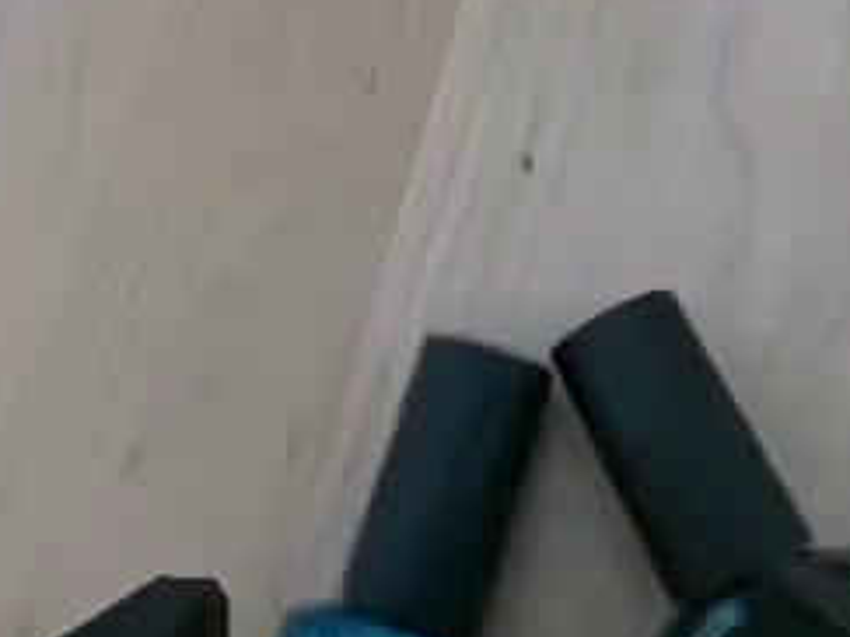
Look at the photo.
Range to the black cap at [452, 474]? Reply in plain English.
Its depth is about 12 centimeters.
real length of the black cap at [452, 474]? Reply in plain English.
Maybe 3 centimeters.
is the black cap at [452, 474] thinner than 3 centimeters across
Yes.
